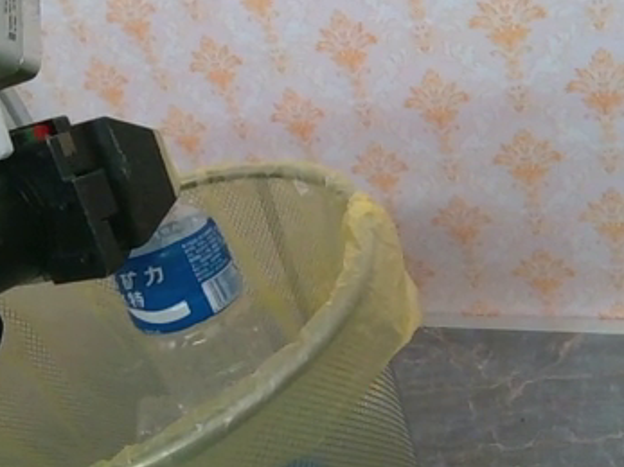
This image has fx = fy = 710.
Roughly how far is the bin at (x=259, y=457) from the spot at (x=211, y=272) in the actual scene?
12.5 centimetres.

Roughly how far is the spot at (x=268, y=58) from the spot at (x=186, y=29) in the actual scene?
8.7 centimetres.

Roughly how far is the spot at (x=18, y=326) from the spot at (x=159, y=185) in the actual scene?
14.6 centimetres.

